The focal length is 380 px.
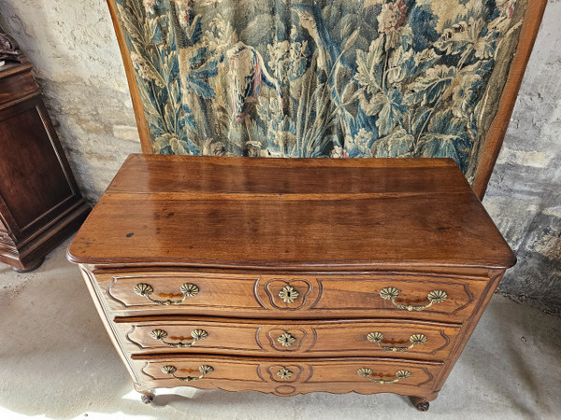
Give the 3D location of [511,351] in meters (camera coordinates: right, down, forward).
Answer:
(1.13, 0.69, 1.84)

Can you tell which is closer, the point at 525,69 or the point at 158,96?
the point at 525,69

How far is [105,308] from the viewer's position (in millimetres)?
1224

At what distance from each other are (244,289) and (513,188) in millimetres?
1327

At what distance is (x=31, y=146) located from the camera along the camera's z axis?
2092 mm

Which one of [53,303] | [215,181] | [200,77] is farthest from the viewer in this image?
[53,303]

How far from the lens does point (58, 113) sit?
85.0 inches

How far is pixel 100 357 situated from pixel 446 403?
162 cm

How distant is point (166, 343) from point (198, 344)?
0.37 feet

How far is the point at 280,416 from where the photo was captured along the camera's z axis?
5.34 feet

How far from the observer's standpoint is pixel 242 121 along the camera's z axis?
5.52 feet

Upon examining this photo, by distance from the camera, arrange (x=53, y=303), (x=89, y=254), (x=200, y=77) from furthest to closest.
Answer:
(x=53, y=303)
(x=200, y=77)
(x=89, y=254)

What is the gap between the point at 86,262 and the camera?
106 centimetres

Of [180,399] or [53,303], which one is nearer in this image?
[180,399]

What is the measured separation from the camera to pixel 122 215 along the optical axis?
1202mm

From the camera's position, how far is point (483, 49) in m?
1.35

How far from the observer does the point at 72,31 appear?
1.78 metres

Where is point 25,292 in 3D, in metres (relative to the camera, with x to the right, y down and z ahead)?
(-1.45, 0.47, 2.15)

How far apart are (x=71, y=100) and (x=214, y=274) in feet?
5.13

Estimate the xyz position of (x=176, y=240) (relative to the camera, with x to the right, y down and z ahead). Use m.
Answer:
(-0.31, 0.09, 1.11)

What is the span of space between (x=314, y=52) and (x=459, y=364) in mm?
1565

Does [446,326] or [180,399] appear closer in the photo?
[446,326]

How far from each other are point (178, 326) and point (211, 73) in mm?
1027
